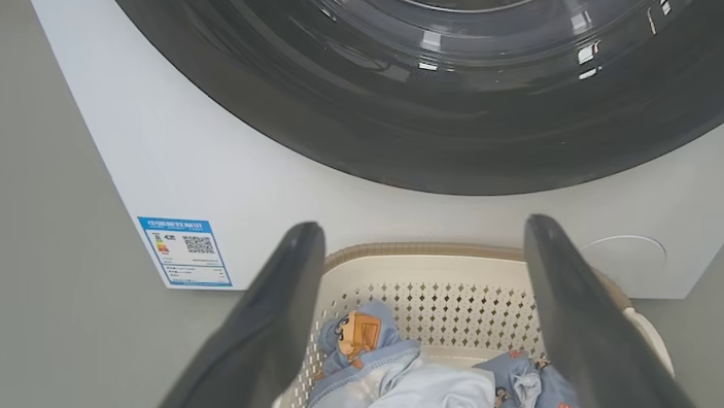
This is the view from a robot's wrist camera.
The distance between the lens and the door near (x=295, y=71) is 35.1 cm.
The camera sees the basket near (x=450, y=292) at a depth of 49.2 cm.
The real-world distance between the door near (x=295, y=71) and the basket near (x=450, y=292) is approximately 25.8 cm.
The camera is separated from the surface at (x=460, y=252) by 47.2 cm.
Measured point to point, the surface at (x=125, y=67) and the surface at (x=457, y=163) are 25.1 cm apart.
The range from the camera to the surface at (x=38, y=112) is 82.7 cm.
